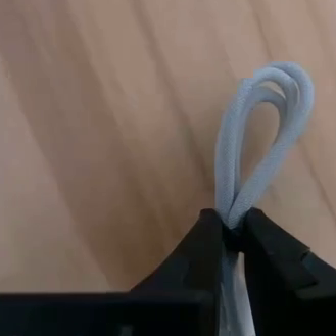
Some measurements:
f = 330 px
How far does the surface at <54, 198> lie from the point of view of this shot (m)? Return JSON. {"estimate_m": 0.122}
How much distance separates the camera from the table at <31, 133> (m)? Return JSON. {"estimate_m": 0.123}
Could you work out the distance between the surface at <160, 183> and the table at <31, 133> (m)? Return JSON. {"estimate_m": 0.049}
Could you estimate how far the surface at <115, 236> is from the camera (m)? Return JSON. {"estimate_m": 0.123}
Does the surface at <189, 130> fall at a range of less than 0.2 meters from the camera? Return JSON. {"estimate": true}
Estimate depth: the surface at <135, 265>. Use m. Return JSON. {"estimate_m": 0.123}
